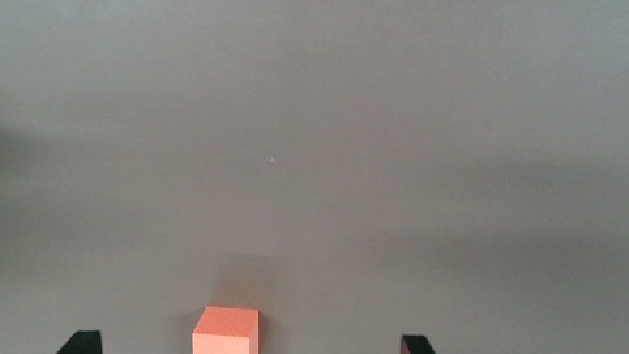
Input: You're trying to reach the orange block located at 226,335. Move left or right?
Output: Confirmed: left.
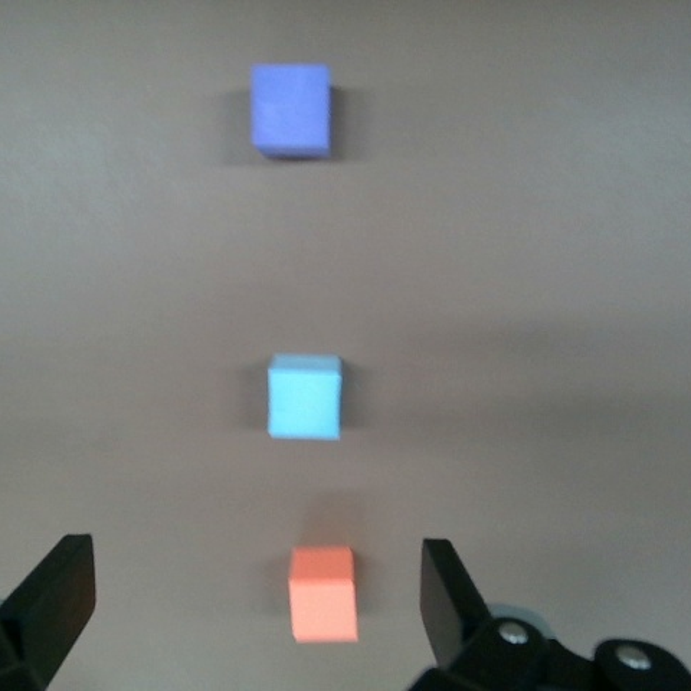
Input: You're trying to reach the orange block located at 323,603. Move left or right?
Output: Confirmed: right.
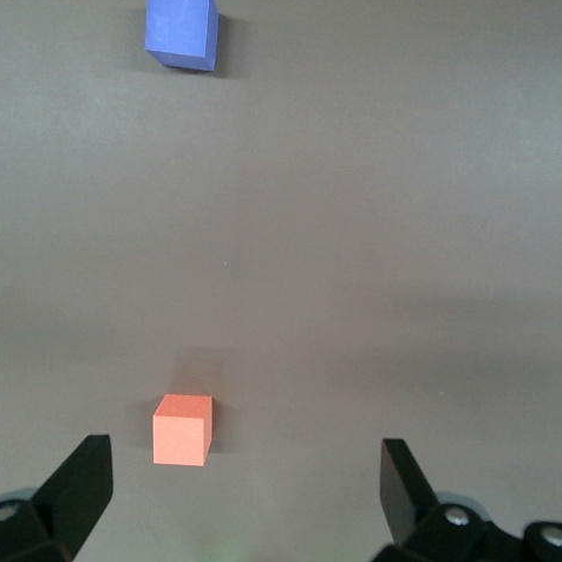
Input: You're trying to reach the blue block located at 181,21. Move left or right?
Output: Confirmed: left.
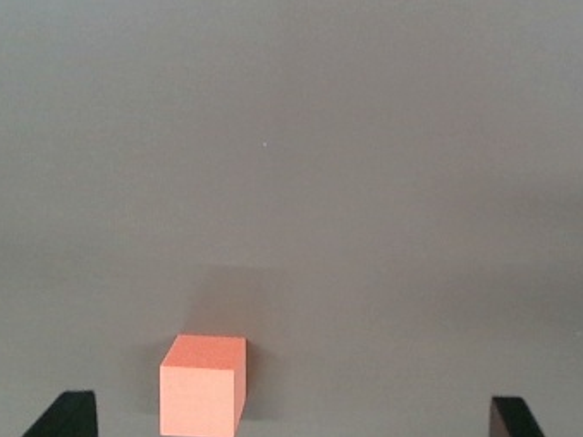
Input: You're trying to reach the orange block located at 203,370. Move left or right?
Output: Confirmed: left.
